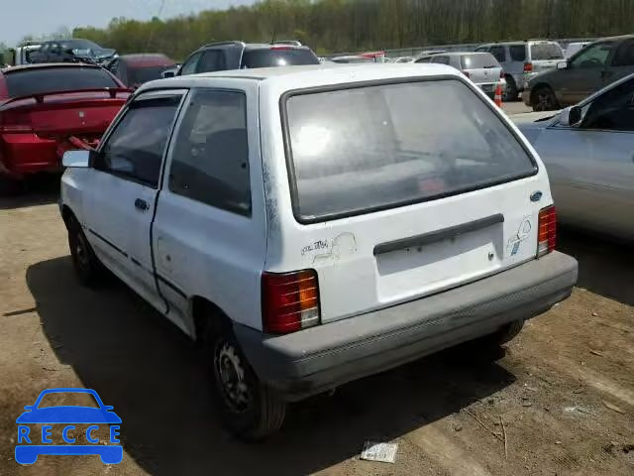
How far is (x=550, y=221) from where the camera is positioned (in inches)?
129

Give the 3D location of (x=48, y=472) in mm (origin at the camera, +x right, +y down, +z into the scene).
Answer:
(-1235, 1076, 2949)

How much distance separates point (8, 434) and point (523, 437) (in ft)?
8.27

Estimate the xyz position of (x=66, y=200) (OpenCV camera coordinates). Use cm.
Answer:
(-198, -29, 509)

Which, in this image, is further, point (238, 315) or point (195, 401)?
point (195, 401)

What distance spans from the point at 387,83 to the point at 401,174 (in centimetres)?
49

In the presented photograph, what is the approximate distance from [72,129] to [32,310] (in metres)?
3.36

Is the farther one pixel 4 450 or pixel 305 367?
pixel 4 450

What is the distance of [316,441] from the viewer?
10.00 ft

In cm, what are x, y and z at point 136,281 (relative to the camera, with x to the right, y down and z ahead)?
(-110, 26, 392)

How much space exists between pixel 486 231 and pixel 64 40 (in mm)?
21568

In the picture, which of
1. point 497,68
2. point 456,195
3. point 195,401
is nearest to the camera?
point 456,195

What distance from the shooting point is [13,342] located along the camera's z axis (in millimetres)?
4270

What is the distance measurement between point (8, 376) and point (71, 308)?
1041 millimetres

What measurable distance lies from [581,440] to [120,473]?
210 cm

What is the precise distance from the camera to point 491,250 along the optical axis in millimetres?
3045

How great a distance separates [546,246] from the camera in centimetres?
327

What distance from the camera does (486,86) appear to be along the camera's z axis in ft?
53.5

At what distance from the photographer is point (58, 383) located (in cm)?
369

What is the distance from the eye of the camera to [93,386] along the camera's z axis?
12.0ft

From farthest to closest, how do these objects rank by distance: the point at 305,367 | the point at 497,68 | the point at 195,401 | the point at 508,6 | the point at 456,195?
the point at 508,6 > the point at 497,68 > the point at 195,401 > the point at 456,195 > the point at 305,367

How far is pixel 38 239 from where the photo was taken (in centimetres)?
662

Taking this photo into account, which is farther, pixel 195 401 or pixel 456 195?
pixel 195 401
